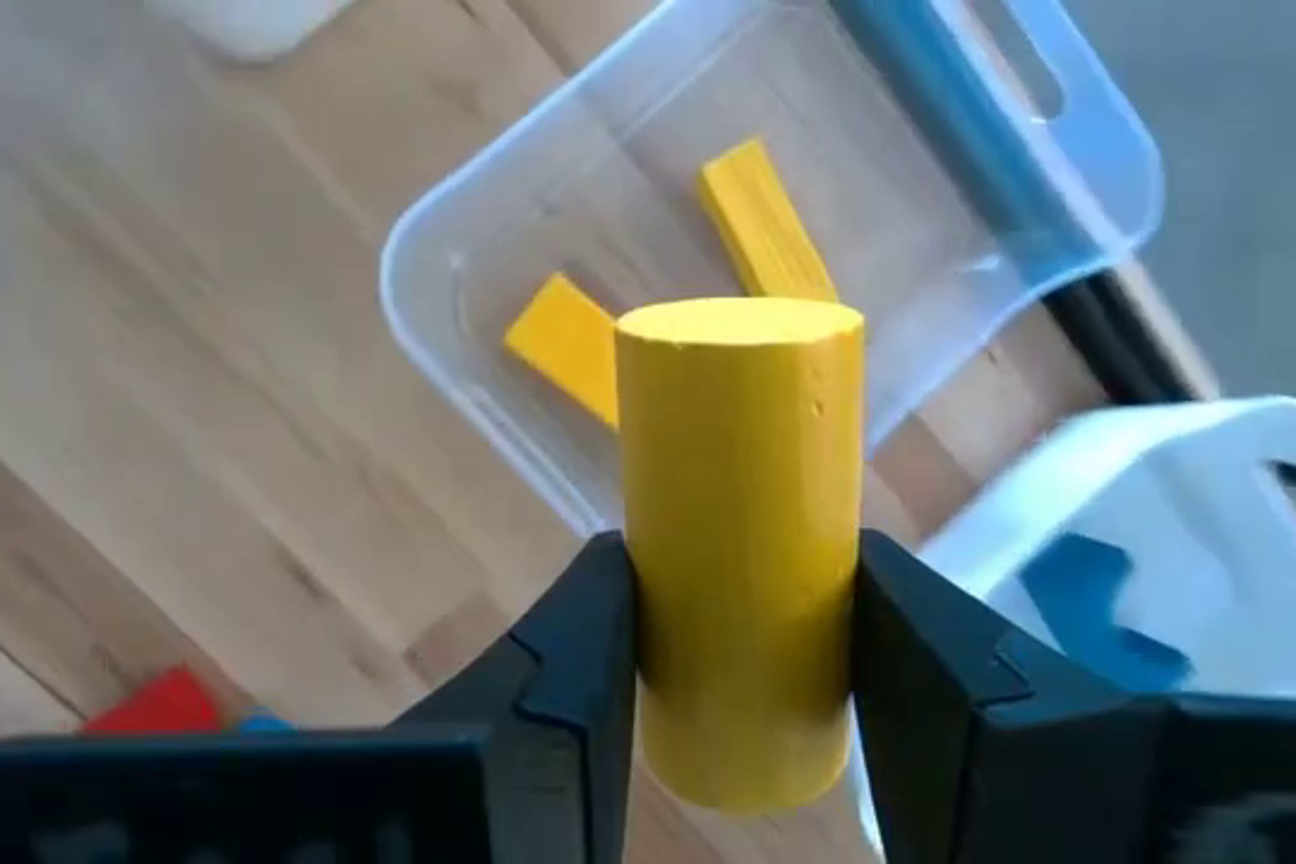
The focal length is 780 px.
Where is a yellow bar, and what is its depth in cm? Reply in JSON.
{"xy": [747, 202], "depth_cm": 26.4}
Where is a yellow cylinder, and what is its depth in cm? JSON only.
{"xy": [735, 363], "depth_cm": 7.9}
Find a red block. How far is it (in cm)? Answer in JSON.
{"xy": [171, 706], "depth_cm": 25.0}
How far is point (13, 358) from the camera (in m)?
0.245
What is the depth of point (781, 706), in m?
0.089
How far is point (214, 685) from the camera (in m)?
0.265
